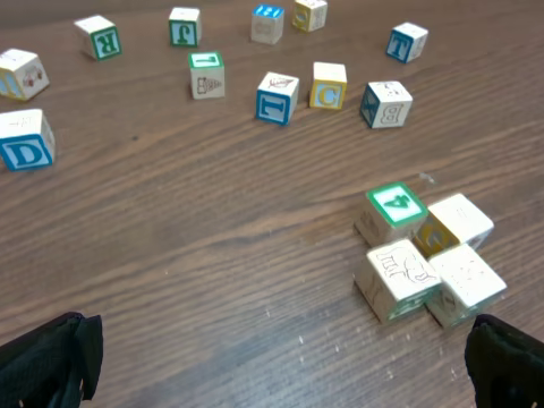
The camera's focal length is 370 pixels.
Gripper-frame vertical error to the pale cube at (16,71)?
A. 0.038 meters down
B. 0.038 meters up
B

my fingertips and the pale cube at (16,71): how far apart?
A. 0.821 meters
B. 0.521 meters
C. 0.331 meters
C

